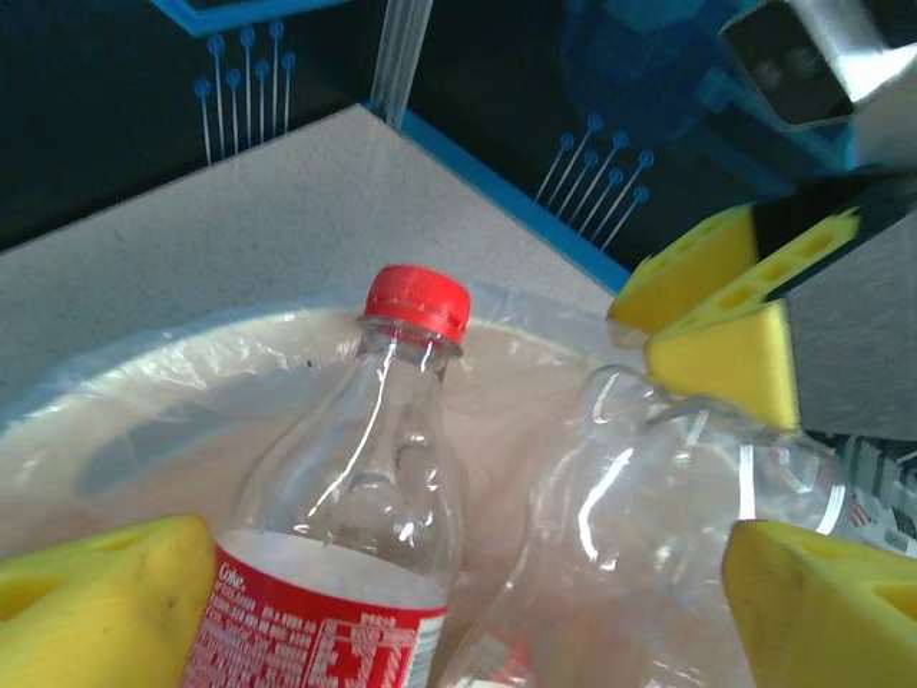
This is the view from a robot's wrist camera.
Operator: Which way to the red-capped bottle at column 358, row 516 from the tool tip, left or right?
a. left b. right
Robot: a. left
Operator: Tool tip moves 0.01 m along its heading. Still short of the red-capped bottle at column 358, row 516 afterwards?
a. No b. Yes
Robot: b. Yes
